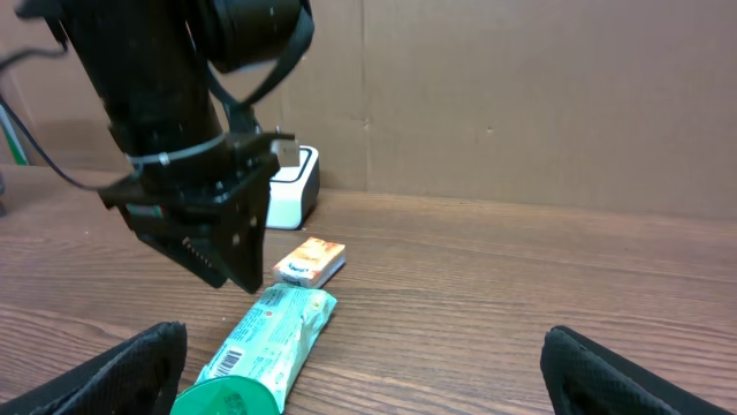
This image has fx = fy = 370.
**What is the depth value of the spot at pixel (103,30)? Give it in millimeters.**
176 mm.

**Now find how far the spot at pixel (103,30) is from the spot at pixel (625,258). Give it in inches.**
21.4 in.

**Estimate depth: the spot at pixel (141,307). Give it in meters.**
0.390 m.

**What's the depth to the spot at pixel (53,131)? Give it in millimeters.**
808 mm.

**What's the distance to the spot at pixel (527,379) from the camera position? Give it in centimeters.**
30.0 cm.

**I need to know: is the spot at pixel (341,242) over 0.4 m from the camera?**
Yes.

